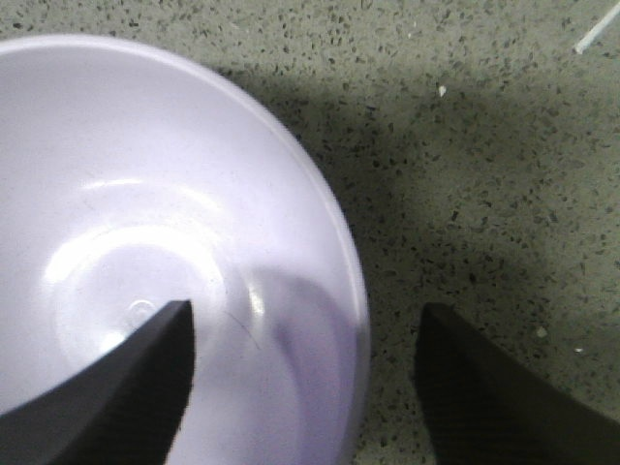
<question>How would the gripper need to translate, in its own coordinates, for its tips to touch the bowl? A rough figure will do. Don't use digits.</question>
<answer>Five centimetres left, three centimetres up, four centimetres forward</answer>
